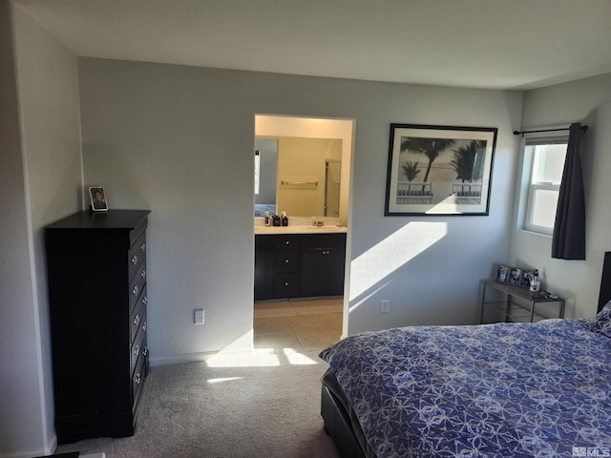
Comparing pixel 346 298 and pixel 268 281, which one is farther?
pixel 268 281

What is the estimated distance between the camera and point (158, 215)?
3311 mm

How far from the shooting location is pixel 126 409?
8.43ft

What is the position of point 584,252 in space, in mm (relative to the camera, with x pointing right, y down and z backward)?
(2165, 181, -3289)

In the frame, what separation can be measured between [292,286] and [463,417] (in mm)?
3457

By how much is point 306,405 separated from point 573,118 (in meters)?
3.04

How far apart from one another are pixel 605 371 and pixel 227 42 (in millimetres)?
2761

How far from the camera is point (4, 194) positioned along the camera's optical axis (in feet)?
6.93

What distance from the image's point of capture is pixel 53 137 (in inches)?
99.0

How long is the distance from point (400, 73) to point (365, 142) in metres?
0.63

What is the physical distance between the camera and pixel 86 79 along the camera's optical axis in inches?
120

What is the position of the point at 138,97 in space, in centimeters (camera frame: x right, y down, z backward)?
(-124, -98, -316)

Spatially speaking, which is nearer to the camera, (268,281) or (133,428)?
(133,428)

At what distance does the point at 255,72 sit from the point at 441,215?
2.09m

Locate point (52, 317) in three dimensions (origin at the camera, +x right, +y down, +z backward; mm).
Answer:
(-1450, 505, -2426)

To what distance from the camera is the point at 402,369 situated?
2070 mm

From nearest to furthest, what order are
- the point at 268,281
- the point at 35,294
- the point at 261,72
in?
the point at 35,294
the point at 261,72
the point at 268,281

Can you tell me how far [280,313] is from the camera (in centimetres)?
470

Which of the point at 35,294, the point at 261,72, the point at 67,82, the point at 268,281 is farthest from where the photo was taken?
the point at 268,281

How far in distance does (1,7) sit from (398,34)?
1.95 m

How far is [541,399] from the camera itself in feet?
6.17

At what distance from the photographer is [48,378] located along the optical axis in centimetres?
241
